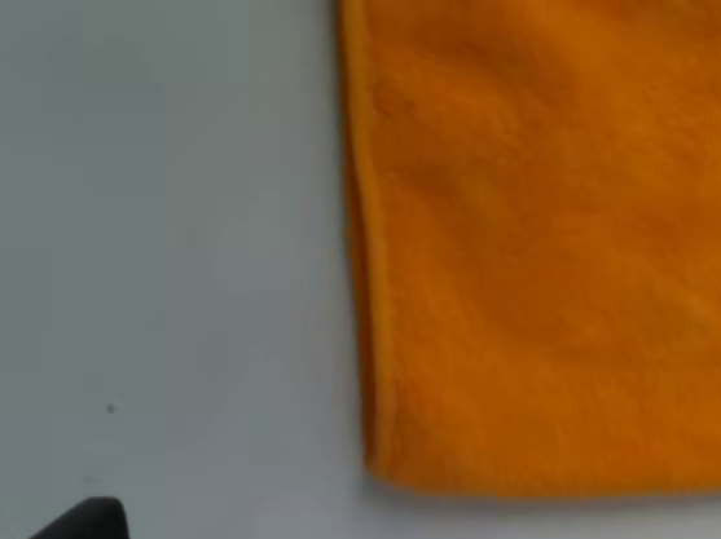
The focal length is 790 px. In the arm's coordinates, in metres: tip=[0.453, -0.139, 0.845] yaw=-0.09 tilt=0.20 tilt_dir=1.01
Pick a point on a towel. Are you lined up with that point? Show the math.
Towel: at (583, 233)
Going straight down, the gripper lands at: (376, 331)
Error right in the picture ≈ 0.061 m
Error up in the picture ≈ 0.028 m
Picture right, in the arm's axes = (cos(yaw), sin(yaw)) = (cos(-0.09), sin(-0.09)) = (0.996, -0.090)
Picture up, in the arm's axes = (-sin(yaw), cos(yaw)) = (0.090, 0.996)
Move = error right × picture right + error up × picture up = 0.061 × (0.996, -0.090) + 0.028 × (0.090, 0.996) = (0.063, 0.022) m
Goal = tip + move = (0.453, -0.139) + (0.063, 0.022) = (0.516, -0.117) m
Length of the move = √(0.063² + 0.022²) = 0.067 m
Lined up (within 0.02 m)? 0.067 ≥ 0.02, so no
